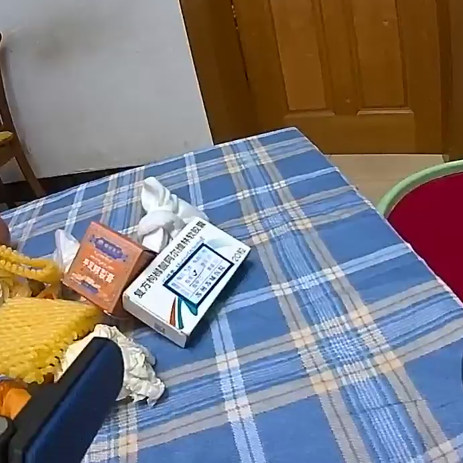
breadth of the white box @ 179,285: 1.9 in
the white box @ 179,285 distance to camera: 10.1 in
